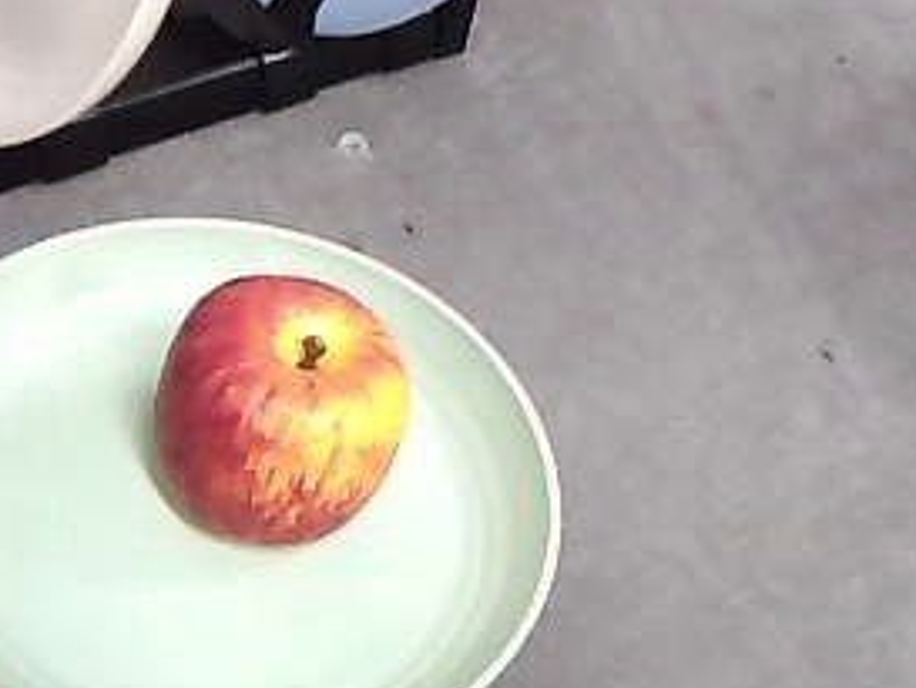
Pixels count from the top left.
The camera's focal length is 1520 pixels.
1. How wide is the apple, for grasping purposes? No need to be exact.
~7 centimetres
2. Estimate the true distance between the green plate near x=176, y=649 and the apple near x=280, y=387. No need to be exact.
~8 centimetres
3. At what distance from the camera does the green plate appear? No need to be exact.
~43 centimetres
